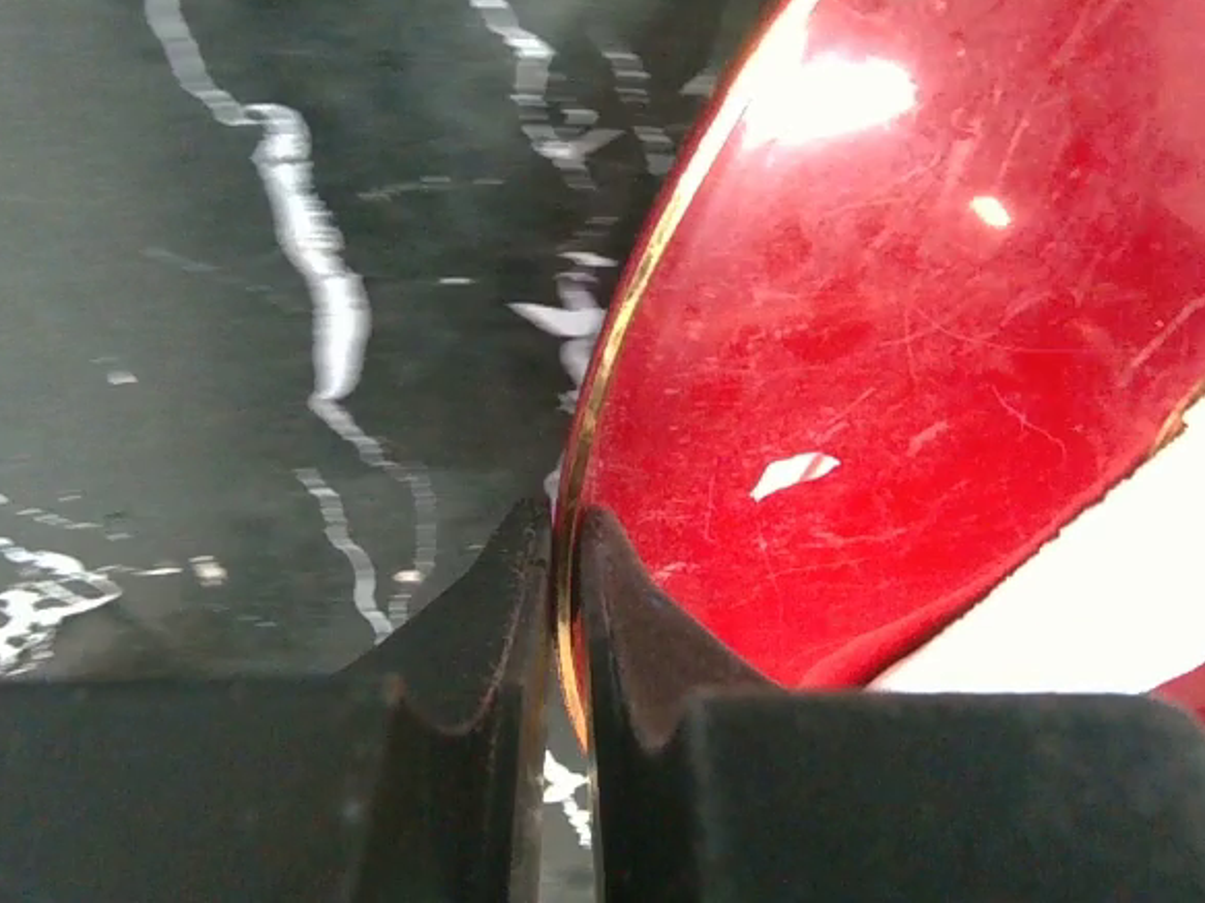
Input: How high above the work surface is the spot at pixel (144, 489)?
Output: 0 mm
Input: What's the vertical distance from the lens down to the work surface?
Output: 121 mm
